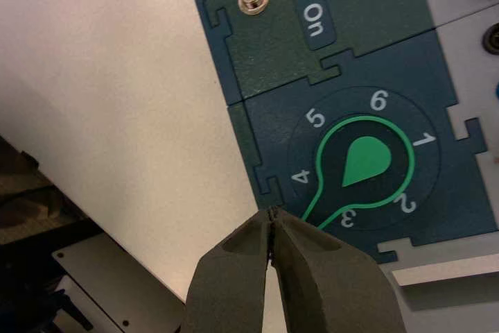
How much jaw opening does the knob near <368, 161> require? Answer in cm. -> Close to 2.0 cm.
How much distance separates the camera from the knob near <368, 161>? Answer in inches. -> That's 5.2 in.
